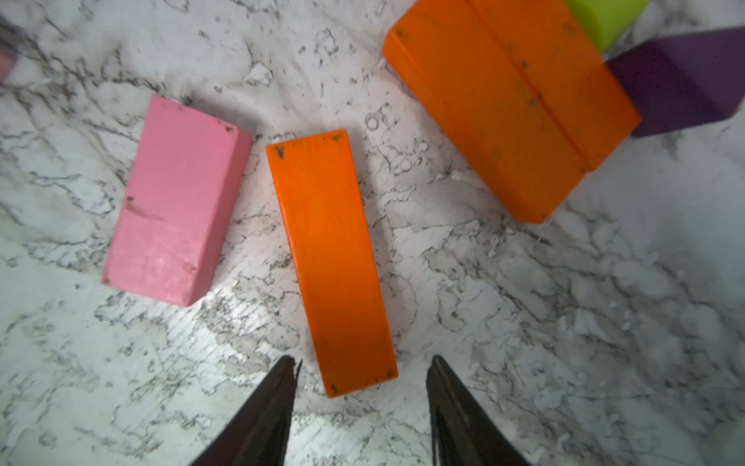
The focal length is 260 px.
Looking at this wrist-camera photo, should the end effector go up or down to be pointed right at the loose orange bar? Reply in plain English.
In the gripper's camera frame, the direction toward the loose orange bar is up.

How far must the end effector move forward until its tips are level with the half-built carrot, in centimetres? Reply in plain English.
Looking down the gripper's axis, the fingertips are behind the half-built carrot by 4.3 centimetres.

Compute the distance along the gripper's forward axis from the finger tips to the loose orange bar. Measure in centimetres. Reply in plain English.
To be level with the loose orange bar, the gripper must still advance 1.8 centimetres.

